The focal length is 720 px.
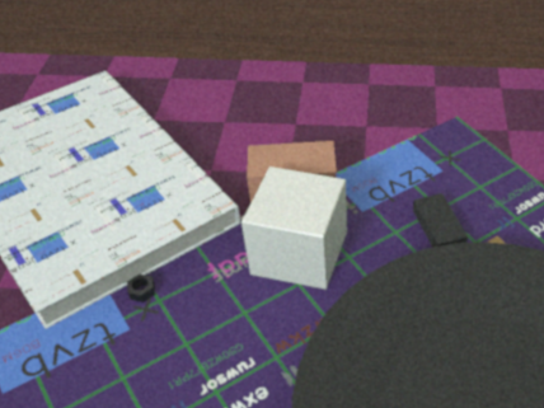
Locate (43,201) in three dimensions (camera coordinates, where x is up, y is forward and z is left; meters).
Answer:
(0.002, 0.543, 0.159)

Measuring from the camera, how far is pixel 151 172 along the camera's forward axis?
1.824 ft

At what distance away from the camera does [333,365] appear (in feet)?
1.404

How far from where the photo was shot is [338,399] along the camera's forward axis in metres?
0.415

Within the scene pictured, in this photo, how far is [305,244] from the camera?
0.459 meters

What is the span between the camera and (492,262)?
0.468 meters

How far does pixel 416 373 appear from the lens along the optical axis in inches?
16.93

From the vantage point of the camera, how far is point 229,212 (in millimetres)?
526

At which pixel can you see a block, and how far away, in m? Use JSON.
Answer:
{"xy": [295, 226], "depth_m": 0.456}

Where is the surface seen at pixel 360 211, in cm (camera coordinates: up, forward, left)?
(-0.6, 53.4, -6.5)

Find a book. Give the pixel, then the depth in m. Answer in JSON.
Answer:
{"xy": [81, 193], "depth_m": 0.546}

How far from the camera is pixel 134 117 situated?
1.982 ft

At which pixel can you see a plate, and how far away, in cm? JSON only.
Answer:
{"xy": [501, 392], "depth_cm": 41.4}
